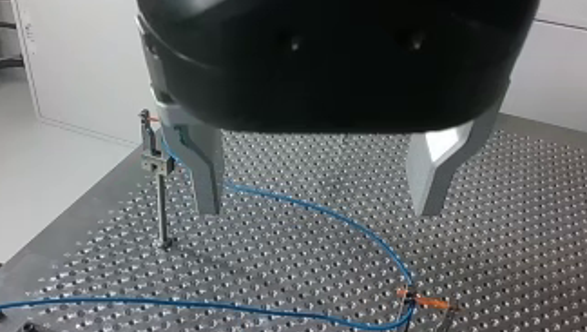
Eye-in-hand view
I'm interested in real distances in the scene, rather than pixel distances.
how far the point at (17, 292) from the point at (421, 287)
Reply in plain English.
My estimate is 420 millimeters.
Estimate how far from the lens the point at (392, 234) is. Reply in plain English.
The point at (392, 234) sits about 669 millimeters away.
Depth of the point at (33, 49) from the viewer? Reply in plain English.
Roughly 1851 millimeters.
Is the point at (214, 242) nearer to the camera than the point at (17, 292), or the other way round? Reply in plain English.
That's the point at (17, 292).
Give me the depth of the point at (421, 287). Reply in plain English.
That's 603 millimeters.
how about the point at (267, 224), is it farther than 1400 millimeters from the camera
no
